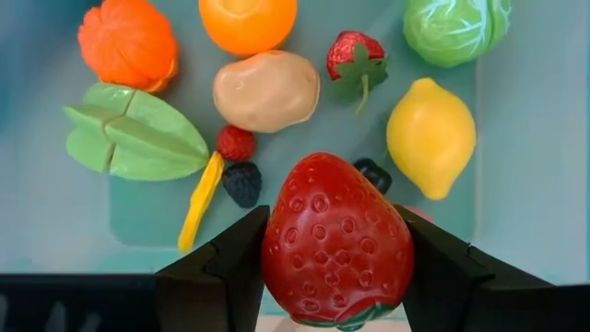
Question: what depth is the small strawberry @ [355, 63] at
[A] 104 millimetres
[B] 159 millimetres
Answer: [B] 159 millimetres

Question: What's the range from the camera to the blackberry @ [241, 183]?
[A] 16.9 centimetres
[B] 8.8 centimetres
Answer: [A] 16.9 centimetres

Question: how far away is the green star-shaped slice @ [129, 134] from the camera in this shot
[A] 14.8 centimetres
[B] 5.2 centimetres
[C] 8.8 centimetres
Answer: [A] 14.8 centimetres

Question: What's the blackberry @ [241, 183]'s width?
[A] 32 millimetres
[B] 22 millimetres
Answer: [B] 22 millimetres

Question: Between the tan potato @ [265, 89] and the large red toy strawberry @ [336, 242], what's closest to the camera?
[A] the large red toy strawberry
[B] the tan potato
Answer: [A] the large red toy strawberry

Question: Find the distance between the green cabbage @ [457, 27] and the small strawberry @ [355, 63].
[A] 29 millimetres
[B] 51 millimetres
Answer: [B] 51 millimetres

